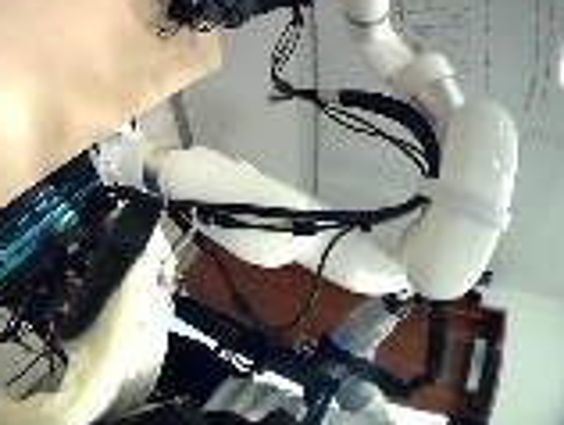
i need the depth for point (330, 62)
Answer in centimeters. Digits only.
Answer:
99
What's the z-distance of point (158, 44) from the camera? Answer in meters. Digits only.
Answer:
0.45
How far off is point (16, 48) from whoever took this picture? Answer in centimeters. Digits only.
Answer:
20
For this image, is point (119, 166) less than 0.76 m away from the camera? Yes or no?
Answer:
yes
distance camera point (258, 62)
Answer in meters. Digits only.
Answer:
1.09
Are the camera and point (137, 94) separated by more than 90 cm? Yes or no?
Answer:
no
